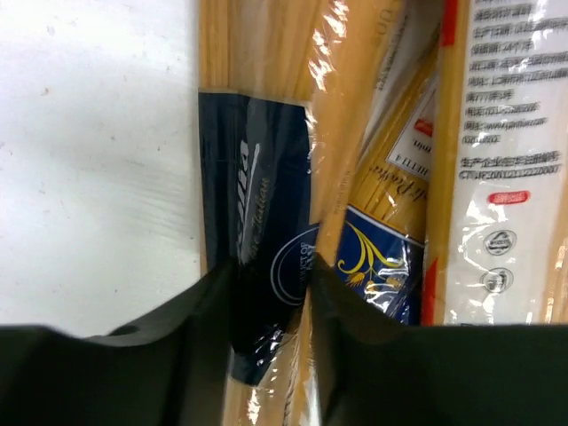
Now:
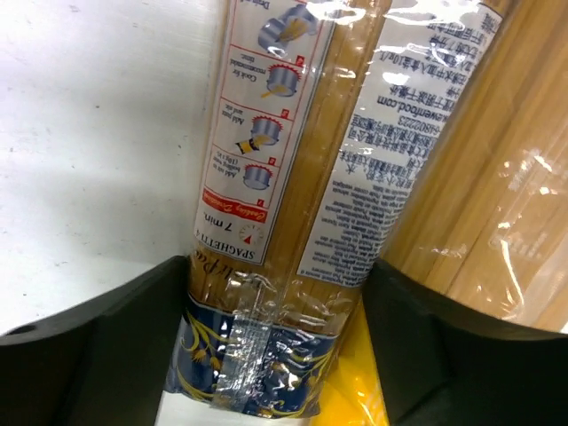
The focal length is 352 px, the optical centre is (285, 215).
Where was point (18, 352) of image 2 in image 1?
on the gripper
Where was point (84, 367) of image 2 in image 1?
on the gripper
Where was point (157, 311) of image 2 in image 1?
on the gripper
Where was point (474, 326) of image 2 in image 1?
on the gripper
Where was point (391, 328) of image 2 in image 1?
on the gripper
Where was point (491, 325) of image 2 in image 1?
on the gripper
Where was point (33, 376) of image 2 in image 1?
on the gripper
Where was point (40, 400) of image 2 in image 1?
on the gripper
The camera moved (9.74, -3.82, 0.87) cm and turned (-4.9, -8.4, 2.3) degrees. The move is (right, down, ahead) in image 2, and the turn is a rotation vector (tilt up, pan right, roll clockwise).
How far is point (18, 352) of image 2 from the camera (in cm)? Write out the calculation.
Match in image 1: it moves with the camera, so can't triangulate
Depth ≈ 5.5 cm
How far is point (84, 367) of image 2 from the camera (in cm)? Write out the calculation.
Match in image 1: it moves with the camera, so can't triangulate
Depth ≈ 7.2 cm
